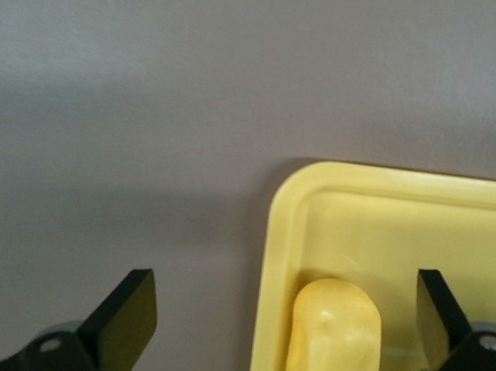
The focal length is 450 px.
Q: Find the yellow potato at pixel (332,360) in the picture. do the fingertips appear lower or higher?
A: Higher.
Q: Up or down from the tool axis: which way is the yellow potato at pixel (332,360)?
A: Down.
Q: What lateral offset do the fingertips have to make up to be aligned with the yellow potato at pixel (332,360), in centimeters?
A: 2.1 centimeters right.
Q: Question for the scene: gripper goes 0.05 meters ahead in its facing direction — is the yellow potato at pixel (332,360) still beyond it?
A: Yes.
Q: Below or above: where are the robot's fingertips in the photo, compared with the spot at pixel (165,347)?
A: Above.
